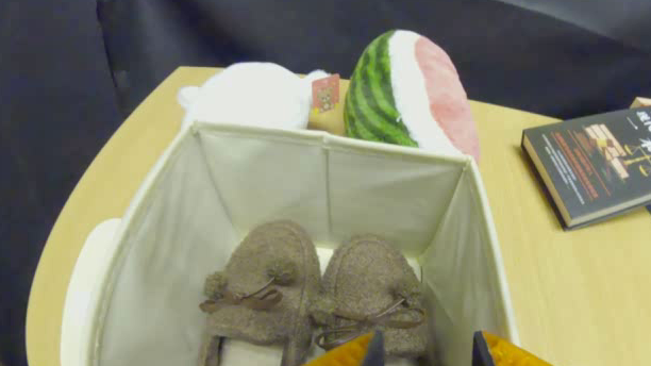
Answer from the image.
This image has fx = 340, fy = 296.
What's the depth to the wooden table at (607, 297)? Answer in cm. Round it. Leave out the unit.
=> 27
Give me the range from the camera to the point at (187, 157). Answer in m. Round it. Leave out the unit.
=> 0.23
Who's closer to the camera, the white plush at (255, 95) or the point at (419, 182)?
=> point at (419, 182)
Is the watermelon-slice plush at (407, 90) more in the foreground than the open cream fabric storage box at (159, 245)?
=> Nope.
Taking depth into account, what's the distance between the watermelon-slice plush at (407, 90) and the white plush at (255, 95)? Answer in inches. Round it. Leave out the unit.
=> 6
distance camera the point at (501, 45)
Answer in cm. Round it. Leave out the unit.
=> 55
